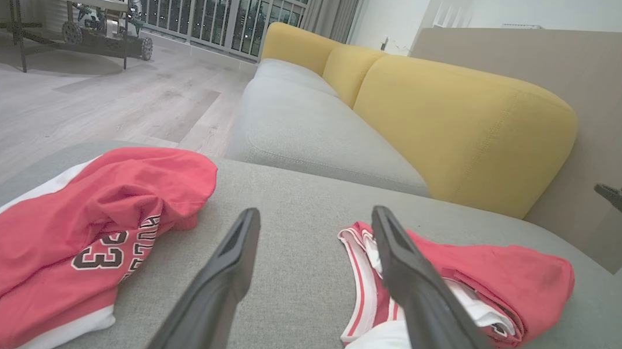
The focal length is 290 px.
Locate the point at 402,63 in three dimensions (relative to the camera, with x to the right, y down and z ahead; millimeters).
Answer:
(428, -520, 1344)

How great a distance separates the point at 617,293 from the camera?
0.455 meters

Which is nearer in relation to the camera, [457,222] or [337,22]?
[457,222]

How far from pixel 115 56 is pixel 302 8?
2336mm

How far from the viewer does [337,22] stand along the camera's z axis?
358.0cm

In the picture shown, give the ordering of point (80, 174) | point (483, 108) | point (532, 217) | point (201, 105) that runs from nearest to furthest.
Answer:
point (80, 174) < point (483, 108) < point (532, 217) < point (201, 105)

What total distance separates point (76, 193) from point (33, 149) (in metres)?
1.073

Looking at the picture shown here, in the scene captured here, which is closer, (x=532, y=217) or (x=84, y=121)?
(x=532, y=217)

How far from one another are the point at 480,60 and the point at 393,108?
1.461 ft

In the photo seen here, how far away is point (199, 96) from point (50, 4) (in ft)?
5.962

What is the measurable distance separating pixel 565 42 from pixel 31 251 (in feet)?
4.301

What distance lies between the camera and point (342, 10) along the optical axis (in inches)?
138.99

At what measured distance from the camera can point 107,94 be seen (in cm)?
163.1

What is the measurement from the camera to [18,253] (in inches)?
7.14

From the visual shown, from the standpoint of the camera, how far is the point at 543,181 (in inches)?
31.28

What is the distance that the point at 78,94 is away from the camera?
1.495m

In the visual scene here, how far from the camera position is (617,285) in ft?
1.598

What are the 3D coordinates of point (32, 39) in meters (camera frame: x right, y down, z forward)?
(-1.973, -0.963, 1.979)

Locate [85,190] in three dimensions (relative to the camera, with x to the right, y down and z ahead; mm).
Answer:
(-186, 13, 231)

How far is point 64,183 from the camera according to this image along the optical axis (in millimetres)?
300

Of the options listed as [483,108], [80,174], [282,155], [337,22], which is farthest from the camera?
[337,22]

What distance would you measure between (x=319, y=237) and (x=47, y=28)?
3.575 m

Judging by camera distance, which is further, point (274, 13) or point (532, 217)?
point (274, 13)
